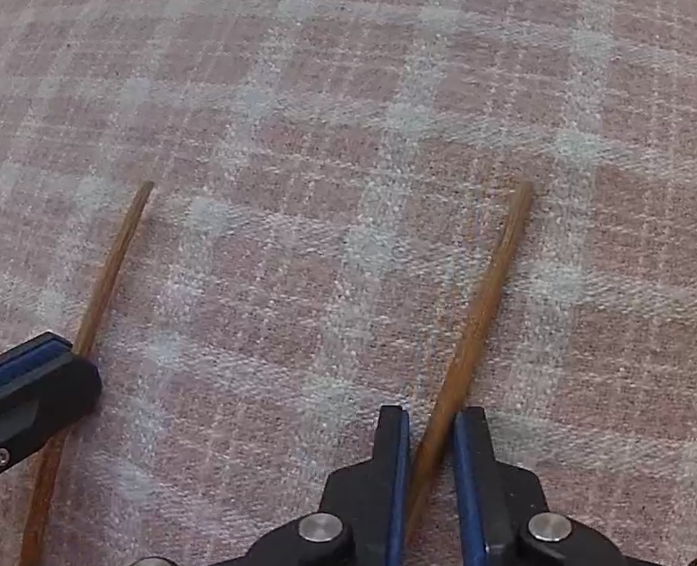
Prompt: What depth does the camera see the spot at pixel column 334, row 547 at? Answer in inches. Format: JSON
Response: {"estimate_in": 2.9}

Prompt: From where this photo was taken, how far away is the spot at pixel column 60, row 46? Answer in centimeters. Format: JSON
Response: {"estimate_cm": 19.1}

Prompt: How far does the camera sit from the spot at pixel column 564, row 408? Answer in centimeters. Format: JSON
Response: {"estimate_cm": 12.0}

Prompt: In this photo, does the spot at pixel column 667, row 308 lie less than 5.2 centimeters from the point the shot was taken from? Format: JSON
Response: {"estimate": false}

